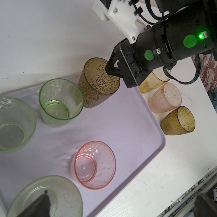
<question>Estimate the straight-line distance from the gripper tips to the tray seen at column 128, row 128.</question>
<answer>About 31.2 cm.</answer>
